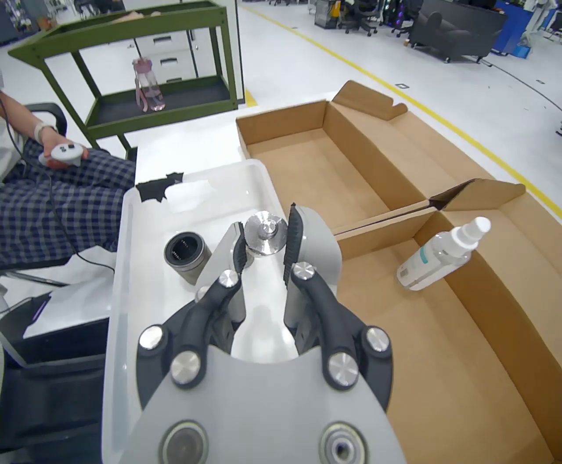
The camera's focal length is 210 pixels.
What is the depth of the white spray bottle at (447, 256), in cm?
22.1
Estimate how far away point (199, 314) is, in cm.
7.4
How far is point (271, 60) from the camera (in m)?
2.475
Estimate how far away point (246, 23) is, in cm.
362.3
